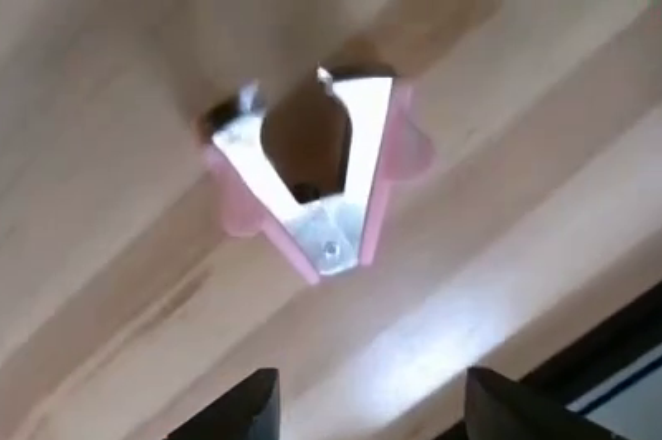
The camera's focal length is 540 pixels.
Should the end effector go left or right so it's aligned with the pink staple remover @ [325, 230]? Should be left.
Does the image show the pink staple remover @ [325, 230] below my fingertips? No.
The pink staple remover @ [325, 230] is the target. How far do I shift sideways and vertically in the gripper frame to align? You'd move 1.1 centimetres left and 2.6 centimetres up.
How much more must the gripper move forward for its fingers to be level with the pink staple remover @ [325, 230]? 2.8 centimetres or so.
